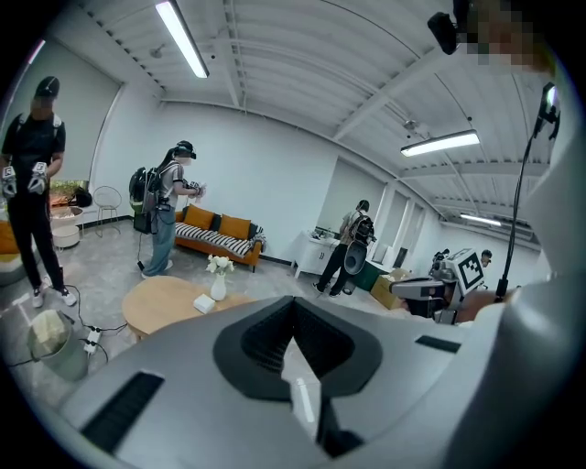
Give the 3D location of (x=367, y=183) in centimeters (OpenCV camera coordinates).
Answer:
(180.7, -115.7, 297.4)

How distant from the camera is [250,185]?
2.452m

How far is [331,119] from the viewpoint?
201.3cm

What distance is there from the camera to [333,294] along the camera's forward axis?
215.0 centimetres

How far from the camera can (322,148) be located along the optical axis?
2.537 meters

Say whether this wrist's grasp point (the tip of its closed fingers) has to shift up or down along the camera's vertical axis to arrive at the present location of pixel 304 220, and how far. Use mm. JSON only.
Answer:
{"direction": "up", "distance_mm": 291}

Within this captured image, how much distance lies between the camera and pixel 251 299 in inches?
37.60

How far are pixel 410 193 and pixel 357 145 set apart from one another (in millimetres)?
2288

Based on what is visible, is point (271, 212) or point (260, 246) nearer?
point (260, 246)

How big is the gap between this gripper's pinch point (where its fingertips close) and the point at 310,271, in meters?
2.487

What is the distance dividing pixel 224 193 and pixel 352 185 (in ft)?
8.871

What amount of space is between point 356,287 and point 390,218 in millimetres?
2137

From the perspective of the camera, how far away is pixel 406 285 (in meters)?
0.212

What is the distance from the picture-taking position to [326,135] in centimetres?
230.3

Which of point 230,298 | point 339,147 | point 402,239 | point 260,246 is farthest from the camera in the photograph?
point 402,239

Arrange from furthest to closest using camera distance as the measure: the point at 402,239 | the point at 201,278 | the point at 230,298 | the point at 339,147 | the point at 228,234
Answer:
1. the point at 402,239
2. the point at 339,147
3. the point at 228,234
4. the point at 201,278
5. the point at 230,298

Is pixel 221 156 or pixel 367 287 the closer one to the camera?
pixel 221 156

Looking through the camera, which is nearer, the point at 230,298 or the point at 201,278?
the point at 230,298

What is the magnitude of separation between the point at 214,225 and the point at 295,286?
1.764 m

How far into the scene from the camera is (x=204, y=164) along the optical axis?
219.9 cm

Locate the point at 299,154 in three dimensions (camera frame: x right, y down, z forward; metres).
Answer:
(0.155, -1.514, 2.489)

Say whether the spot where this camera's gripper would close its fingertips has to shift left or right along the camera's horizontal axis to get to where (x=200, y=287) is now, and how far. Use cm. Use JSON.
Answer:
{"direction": "left", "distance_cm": 67.0}

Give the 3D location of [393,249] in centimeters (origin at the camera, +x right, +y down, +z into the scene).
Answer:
(299.9, 52.1, 355.8)

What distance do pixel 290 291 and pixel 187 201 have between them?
250.7cm

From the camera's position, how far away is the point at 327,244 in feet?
7.808

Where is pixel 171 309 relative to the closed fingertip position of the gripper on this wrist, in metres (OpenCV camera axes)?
(-0.692, 0.387, 0.471)

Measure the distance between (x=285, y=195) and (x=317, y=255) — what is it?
126.7 cm
